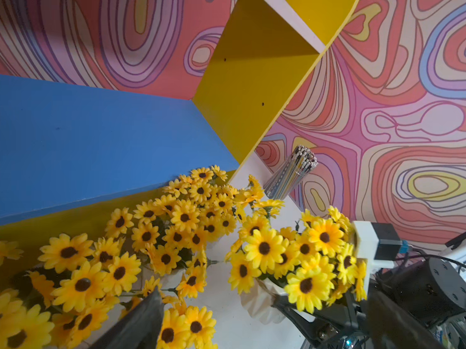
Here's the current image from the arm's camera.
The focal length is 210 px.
[request] Left or right: which direction should I push the blue board at (62, 146) to widen its gap from the photo's centre line?
[reply] Left.
[request] For a narrow frame that holds only half the photo, left or right, which half should go in so the part of the blue board at (62, 146) is included?
[reply] Left.
